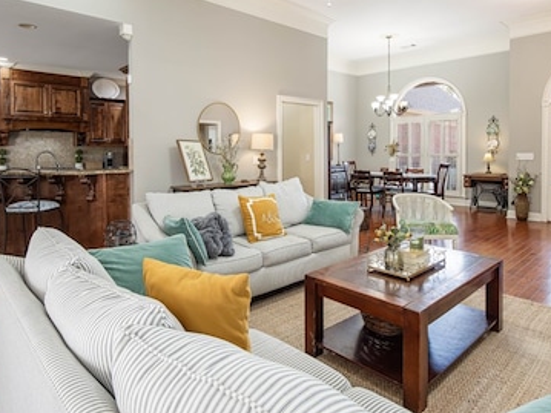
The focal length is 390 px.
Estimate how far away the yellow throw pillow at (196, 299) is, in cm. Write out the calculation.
Endpoints: (144, 290), (250, 306)
Physical size ≈ 33.8 cm
Apparent size = √((250 - 144)² + (306 - 290)²) = 107 px
Distance = focal length × physical size / apparent size = 390 × 33.8 / 107 = 123.2 cm
